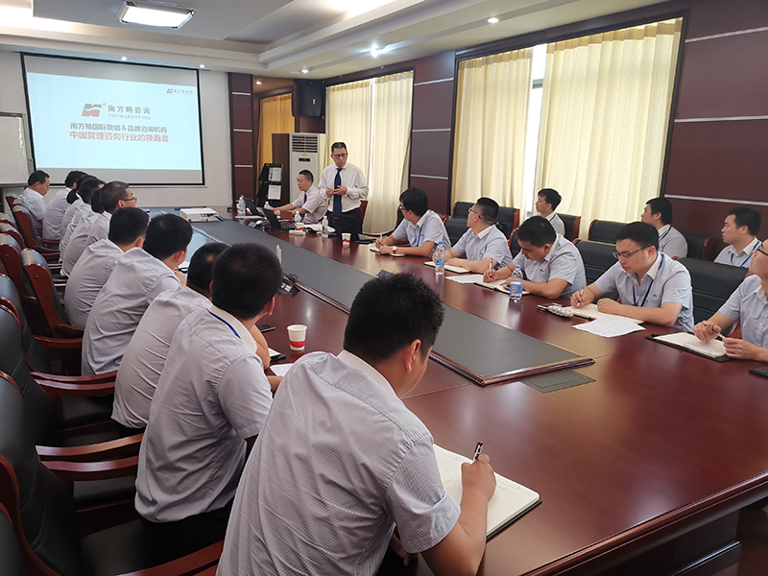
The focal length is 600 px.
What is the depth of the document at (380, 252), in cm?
479.0
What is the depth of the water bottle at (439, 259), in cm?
393.5
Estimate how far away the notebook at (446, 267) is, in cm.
432.4
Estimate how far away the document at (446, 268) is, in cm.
432.4
